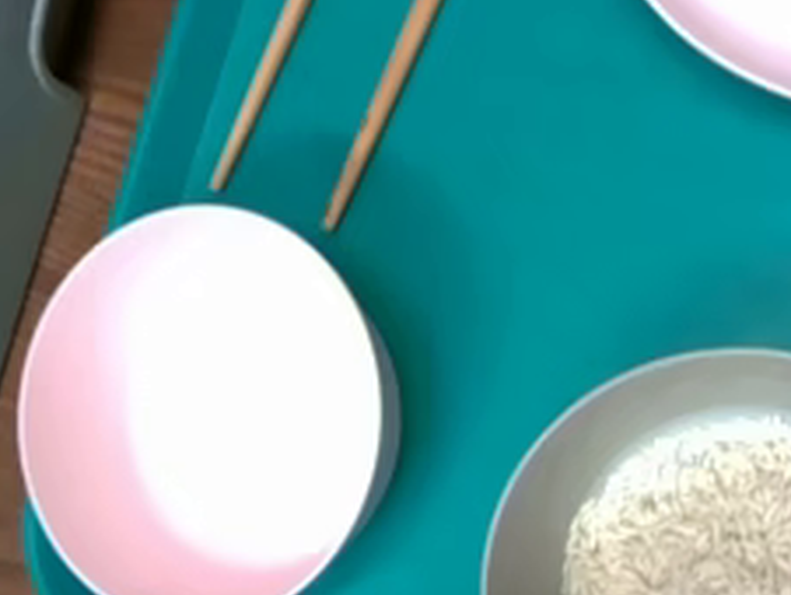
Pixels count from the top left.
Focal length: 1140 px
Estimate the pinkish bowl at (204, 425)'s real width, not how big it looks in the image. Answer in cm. roughly 11.6 centimeters
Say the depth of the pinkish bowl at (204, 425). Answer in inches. roughly 14.3 inches
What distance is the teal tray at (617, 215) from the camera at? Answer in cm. roughly 31.9 centimeters
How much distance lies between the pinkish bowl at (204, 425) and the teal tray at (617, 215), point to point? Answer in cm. roughly 14.1 centimeters
